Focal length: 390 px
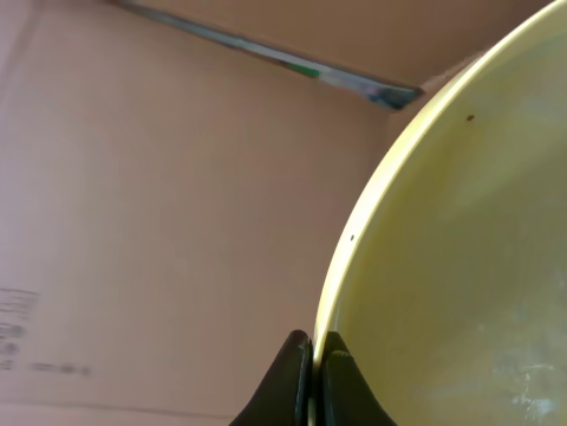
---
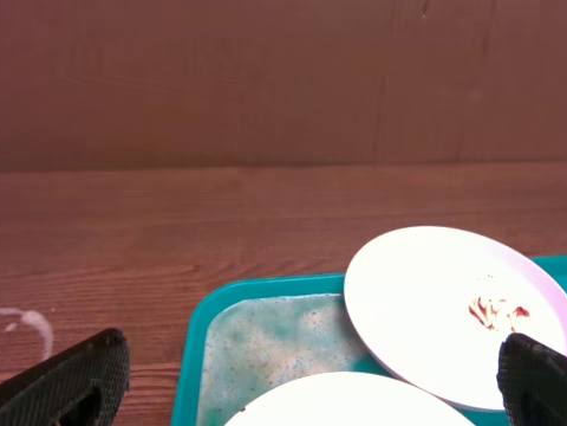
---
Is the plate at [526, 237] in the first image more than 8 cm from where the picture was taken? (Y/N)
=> Y
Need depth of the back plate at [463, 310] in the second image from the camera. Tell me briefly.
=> Roughly 32.0 cm from the viewpoint.
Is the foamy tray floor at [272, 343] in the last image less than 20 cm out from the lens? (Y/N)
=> N
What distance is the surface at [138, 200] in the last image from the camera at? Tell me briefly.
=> Somewhere near 53.4 cm.
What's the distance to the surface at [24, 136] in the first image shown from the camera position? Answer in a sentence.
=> It's 61.7 cm away.
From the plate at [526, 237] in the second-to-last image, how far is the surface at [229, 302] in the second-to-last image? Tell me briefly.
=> 59.8 cm
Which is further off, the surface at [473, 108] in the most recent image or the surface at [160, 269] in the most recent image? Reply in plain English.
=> Looks like the surface at [473, 108] in the most recent image.
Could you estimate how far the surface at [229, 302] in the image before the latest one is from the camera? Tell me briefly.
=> About 67.3 cm from the camera.
